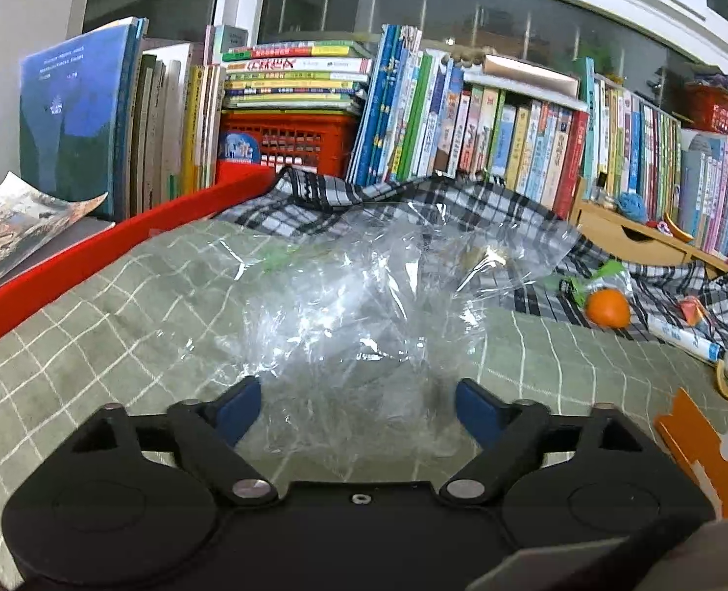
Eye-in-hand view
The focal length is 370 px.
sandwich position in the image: Not in this picture.
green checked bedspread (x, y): (x=94, y=329)
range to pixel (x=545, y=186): 0.513 meters.
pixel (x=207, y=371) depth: 0.201 meters.
